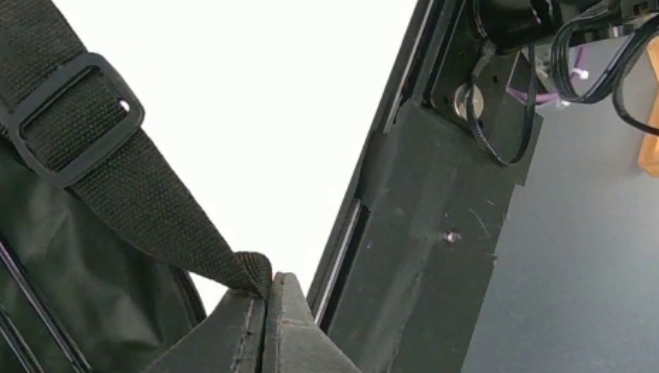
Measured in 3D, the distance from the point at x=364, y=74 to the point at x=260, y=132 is 9.6 cm.
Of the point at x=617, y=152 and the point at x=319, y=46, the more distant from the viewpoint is the point at x=617, y=152.
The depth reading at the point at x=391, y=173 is 46.4 cm.
